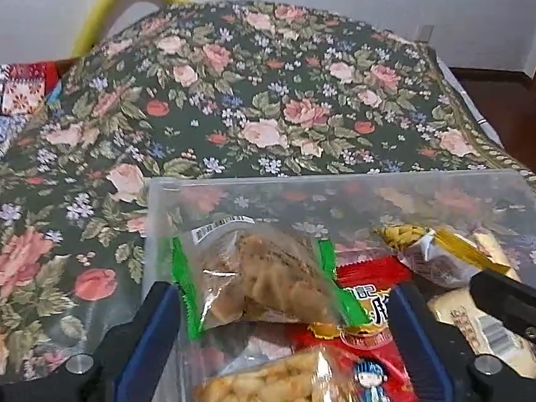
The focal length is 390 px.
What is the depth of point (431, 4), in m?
1.547
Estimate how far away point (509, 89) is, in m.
1.905
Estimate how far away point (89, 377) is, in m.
0.069
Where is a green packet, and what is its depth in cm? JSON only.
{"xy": [234, 269], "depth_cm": 18.4}
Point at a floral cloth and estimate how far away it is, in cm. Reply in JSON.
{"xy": [220, 88], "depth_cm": 48.7}
